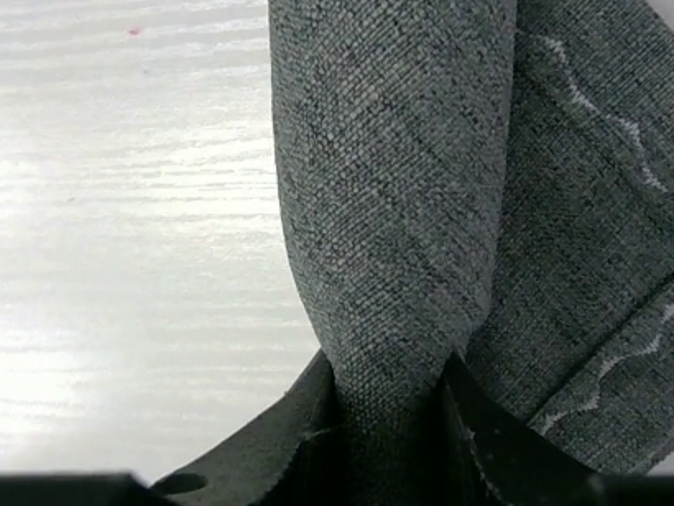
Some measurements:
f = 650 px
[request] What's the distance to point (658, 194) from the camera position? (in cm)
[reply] 13.0
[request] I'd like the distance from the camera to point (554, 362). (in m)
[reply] 0.146
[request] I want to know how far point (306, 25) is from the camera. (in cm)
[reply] 11.6
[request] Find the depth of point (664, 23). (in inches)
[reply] 4.8
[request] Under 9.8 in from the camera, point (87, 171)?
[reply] Yep.
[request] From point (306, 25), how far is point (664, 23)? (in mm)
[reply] 71
